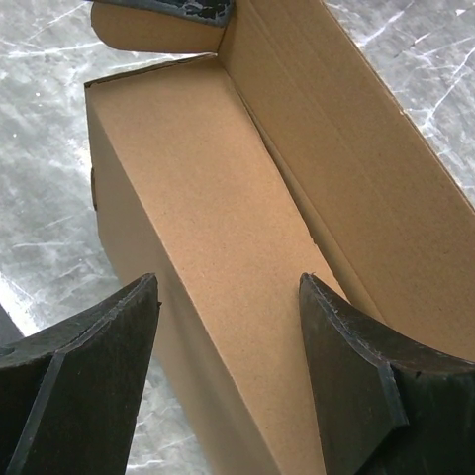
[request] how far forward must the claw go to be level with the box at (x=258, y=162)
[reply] 4 centimetres
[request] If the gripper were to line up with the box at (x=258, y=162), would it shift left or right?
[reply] right
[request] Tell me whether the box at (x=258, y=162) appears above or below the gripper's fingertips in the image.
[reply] above
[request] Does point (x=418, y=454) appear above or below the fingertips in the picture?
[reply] below
